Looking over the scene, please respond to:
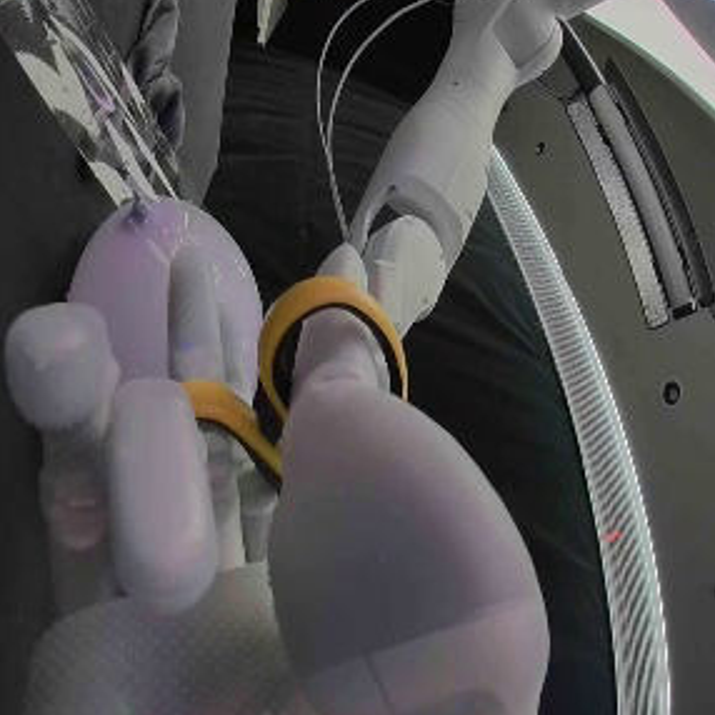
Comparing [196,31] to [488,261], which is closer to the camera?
[196,31]

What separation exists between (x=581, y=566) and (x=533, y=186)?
5.461 feet

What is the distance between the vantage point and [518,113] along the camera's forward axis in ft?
6.57

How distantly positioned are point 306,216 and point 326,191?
13.9 cm

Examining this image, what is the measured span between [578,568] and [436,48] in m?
2.90

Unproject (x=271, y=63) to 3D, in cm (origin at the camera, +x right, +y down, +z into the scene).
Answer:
(-53.2, -165.5, 198.9)

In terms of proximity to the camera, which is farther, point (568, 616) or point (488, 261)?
point (488, 261)

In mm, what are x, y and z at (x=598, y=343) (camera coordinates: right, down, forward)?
(1128, -75, 1380)

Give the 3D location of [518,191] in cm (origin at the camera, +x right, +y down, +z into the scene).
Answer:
(102.9, -84.4, 195.3)

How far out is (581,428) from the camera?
138.9 centimetres

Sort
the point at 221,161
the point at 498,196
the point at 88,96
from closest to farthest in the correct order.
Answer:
1. the point at 88,96
2. the point at 221,161
3. the point at 498,196

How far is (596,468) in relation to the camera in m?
1.28

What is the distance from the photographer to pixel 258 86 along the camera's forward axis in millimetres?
1735

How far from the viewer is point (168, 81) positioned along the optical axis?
0.805ft

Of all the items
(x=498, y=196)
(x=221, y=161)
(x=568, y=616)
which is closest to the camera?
(x=568, y=616)

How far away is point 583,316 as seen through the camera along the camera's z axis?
1.47 m

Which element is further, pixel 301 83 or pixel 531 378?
pixel 301 83

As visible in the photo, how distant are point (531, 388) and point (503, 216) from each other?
1.08 m

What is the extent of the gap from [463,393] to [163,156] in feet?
3.81

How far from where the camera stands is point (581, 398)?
1.42 meters

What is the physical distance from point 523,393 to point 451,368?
0.41 m

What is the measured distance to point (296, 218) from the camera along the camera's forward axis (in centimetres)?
124.4

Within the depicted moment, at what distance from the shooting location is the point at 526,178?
1915 millimetres
